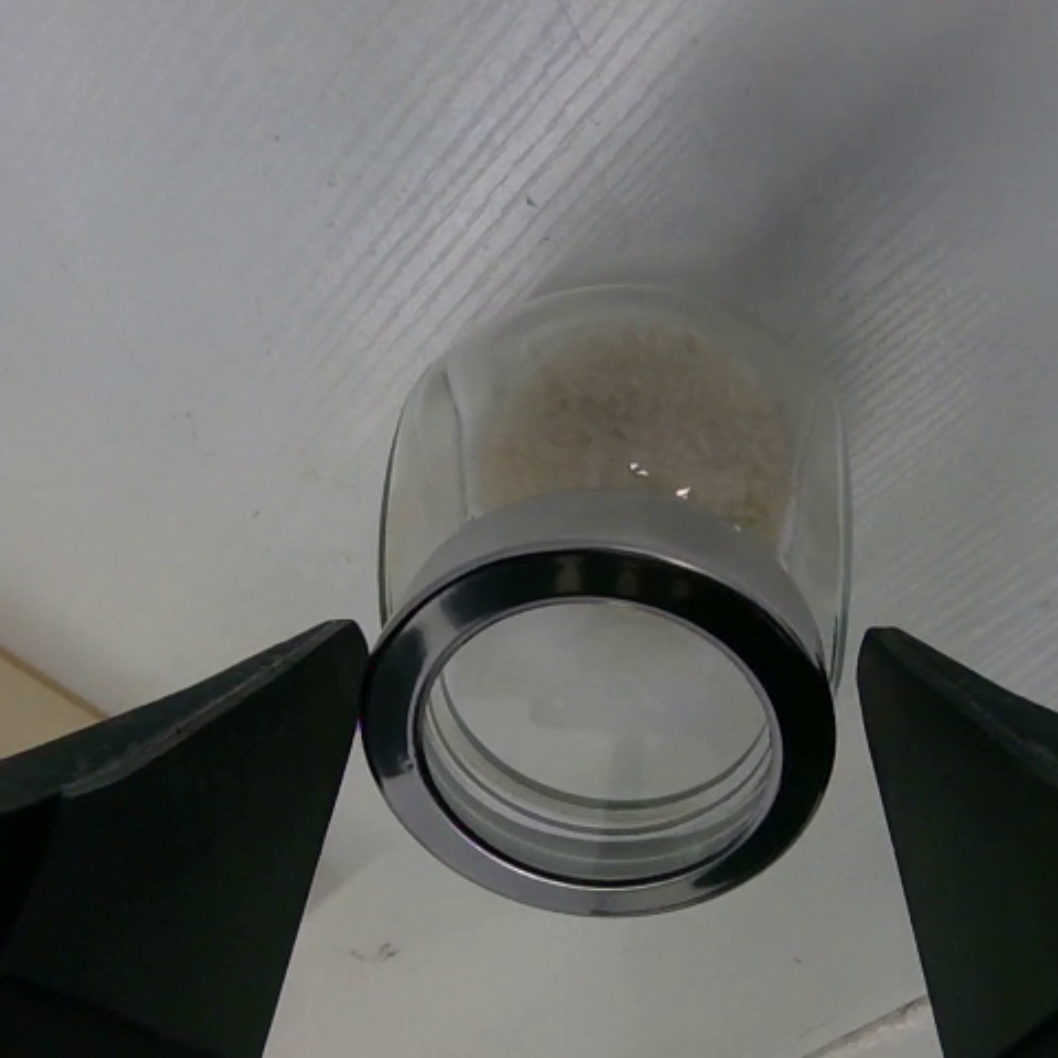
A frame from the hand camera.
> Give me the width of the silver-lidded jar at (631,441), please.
12.5 cm.
